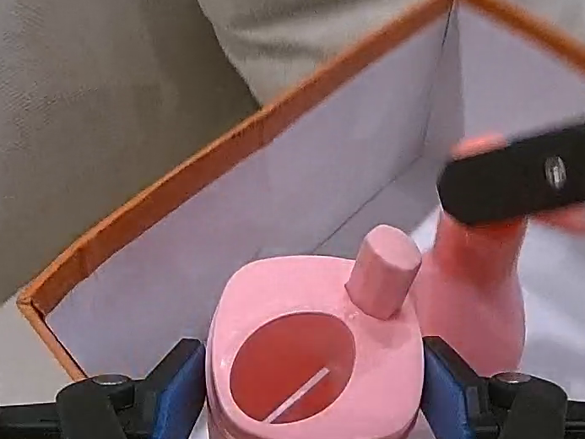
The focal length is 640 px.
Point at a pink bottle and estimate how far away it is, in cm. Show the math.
Position in the image: (316, 341)
Opposite edges: (207, 372), (422, 368)
Apparent size = √((422 − 207)² + (372 − 368)²) = 215 px
Real size ≈ 4.4 cm
Depth = focal length × real size ÷ apparent size = 640 × 4.4 ÷ 215 = 13.1 cm
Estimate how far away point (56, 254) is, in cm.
32.2
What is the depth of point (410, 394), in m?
0.125
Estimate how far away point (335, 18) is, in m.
0.296
